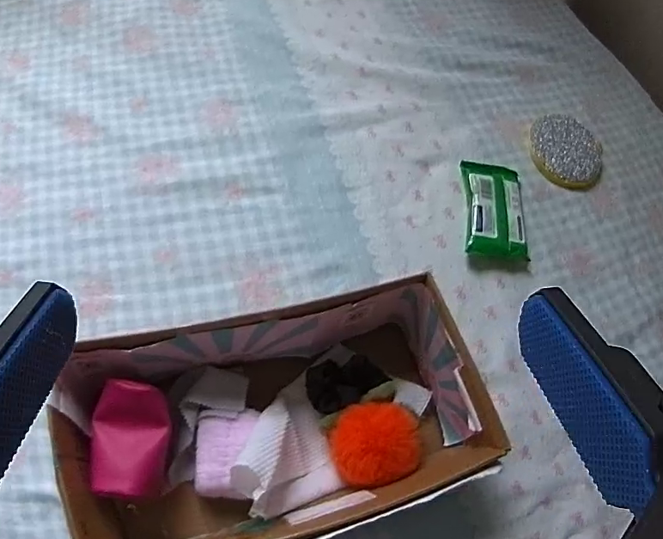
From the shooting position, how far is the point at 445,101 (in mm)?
652

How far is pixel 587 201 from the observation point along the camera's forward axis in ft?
2.024

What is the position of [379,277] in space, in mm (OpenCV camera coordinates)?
(49, 8, 544)

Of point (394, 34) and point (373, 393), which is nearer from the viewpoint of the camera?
point (373, 393)

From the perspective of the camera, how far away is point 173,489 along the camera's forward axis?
16.38 inches

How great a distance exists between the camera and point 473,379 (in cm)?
41.1

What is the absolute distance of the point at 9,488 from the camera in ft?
1.273

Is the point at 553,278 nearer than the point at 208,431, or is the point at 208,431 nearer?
the point at 208,431

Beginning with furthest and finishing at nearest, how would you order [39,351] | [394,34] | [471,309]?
[394,34] > [471,309] > [39,351]

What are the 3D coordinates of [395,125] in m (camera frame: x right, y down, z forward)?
(0.079, -0.174, 0.625)

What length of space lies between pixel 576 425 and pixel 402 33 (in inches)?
27.54

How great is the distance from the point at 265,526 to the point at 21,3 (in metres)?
0.734

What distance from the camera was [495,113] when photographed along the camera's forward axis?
65.5cm

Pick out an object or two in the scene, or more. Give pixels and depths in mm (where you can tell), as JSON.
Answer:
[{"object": "pink pouch", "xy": [124, 437], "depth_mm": 377}, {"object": "orange pompom", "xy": [374, 439], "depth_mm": 402}, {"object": "pale pink cloth", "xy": [225, 451]}, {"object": "blue checked sheet", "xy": [146, 146], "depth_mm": 557}, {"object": "green tissue pack", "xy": [495, 211], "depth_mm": 571}, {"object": "open cardboard box", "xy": [462, 376], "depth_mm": 418}]

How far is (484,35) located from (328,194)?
15.03 inches

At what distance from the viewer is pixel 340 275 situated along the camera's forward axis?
538 mm

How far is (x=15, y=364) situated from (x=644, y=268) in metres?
0.671

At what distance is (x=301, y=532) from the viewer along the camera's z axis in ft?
1.095
